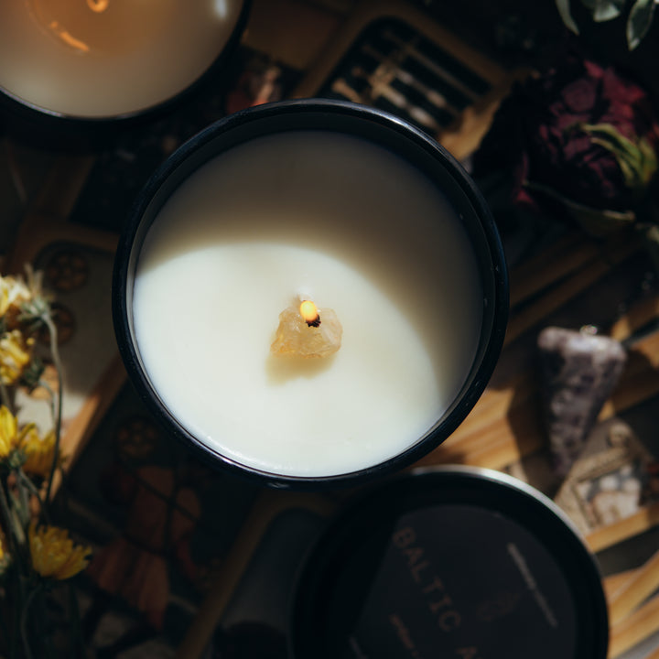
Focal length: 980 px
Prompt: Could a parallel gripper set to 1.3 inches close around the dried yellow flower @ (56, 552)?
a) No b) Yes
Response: b) Yes

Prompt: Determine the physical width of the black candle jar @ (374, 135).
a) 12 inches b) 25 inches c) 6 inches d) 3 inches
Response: d) 3 inches

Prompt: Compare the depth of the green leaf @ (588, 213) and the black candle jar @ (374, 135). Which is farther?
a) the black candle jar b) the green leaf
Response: b) the green leaf

